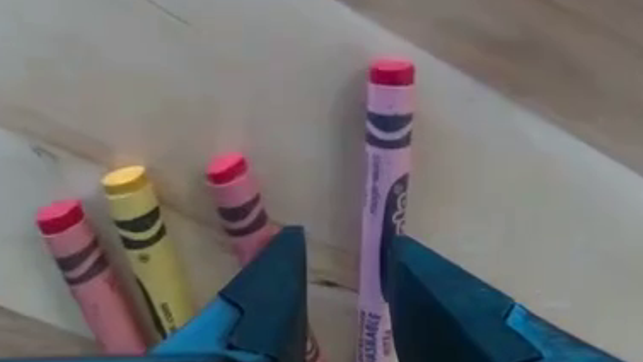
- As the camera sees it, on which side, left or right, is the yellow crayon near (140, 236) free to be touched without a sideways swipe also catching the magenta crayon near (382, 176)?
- Left.
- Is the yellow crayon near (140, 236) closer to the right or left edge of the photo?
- Left.
